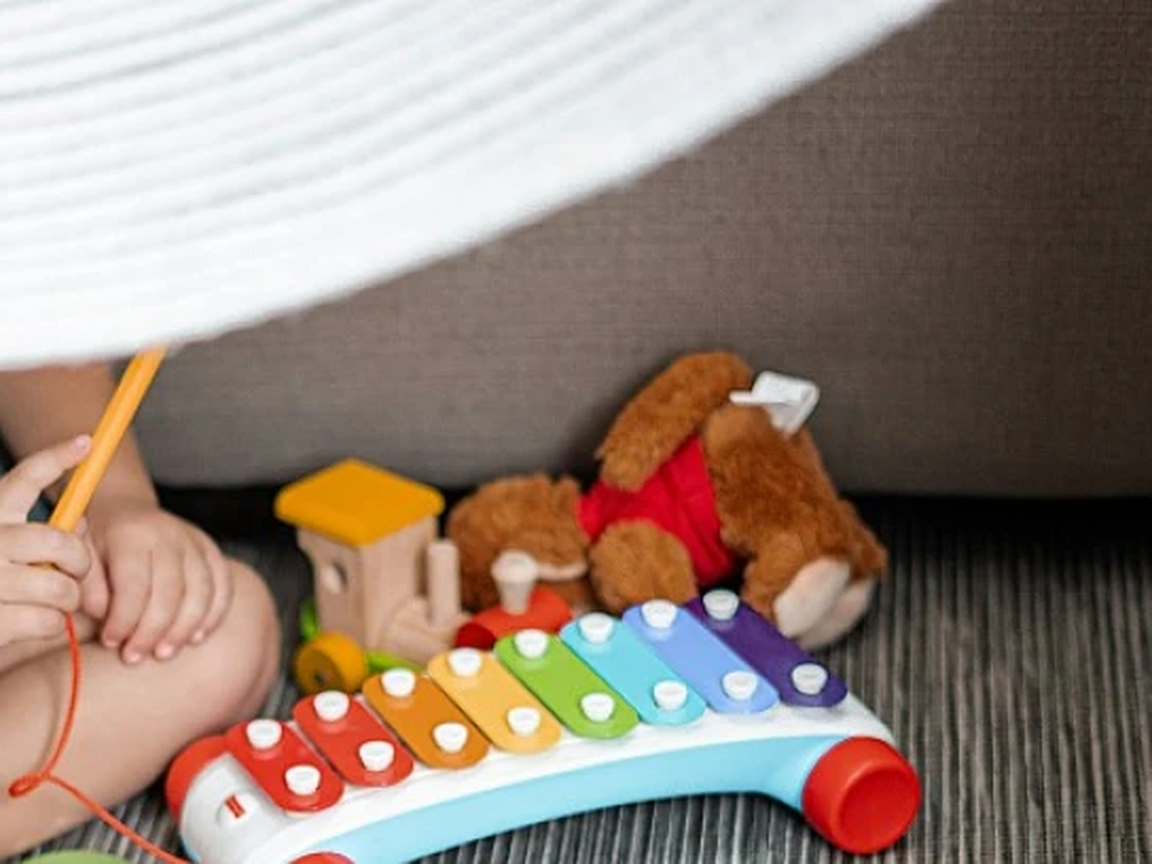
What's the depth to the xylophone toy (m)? I'd say 1.27 meters.
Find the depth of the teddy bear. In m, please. Looks like 1.42 meters.
